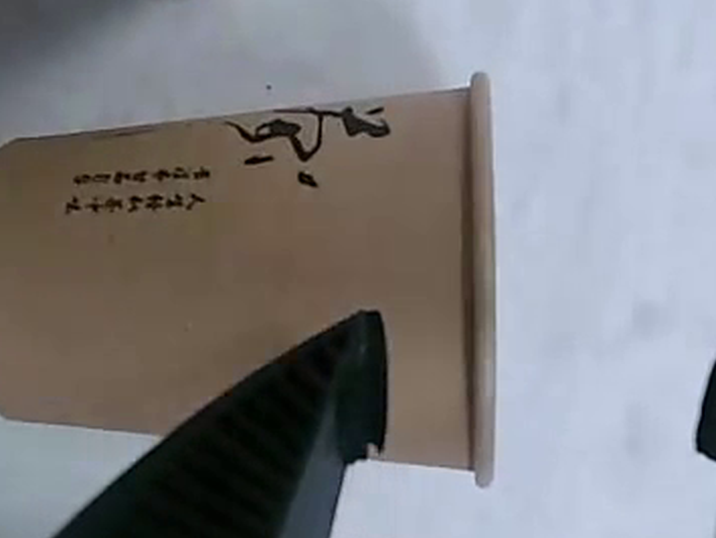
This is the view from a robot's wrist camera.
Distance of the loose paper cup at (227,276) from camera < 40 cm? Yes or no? Yes.
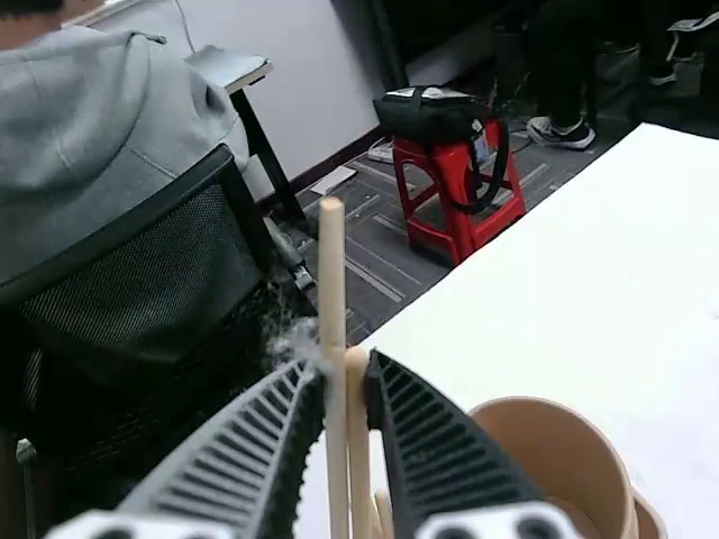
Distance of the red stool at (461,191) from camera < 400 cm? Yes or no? Yes.
